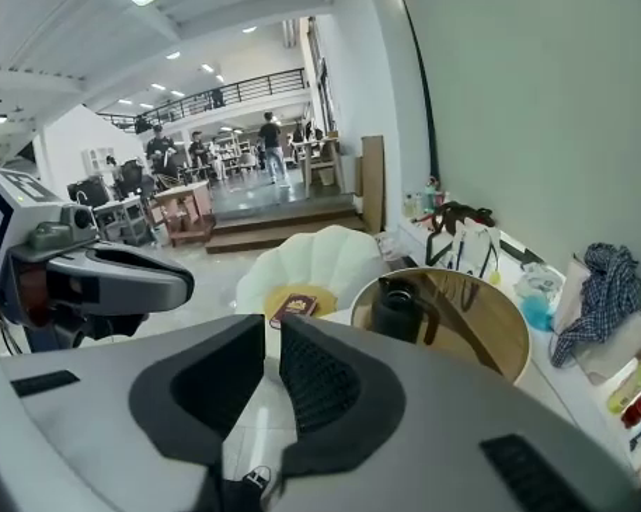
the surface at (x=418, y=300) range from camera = 0.52 meters.
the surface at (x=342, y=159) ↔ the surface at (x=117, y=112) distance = 6.25 meters.
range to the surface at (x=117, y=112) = 3.20 meters.
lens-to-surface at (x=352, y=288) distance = 1.15 meters.
